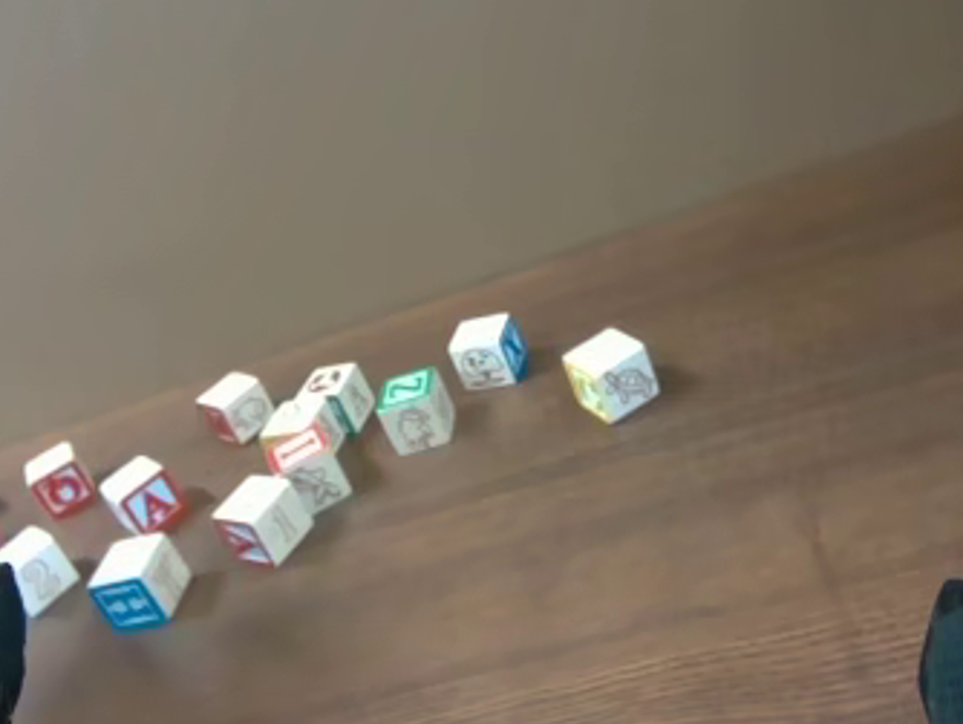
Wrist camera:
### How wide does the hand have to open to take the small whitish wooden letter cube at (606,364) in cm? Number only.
3.9

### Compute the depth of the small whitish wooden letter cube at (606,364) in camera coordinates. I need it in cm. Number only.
44.4

